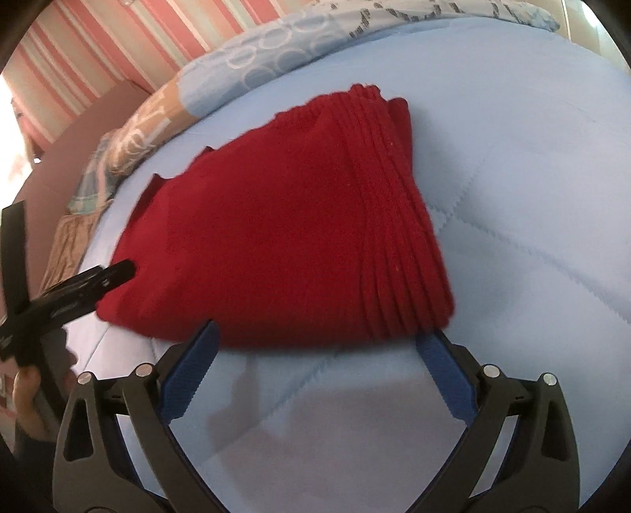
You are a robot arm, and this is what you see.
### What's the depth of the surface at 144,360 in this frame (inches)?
Close to 7.5 inches.

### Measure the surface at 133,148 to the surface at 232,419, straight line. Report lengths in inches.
Best guess: 38.4 inches.

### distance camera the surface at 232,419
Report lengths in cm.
The camera is 12.8 centimetres from the surface at 232,419.

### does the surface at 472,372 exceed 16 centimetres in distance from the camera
No

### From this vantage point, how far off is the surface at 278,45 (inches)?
It's 17.3 inches away.

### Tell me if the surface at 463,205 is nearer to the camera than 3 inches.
No

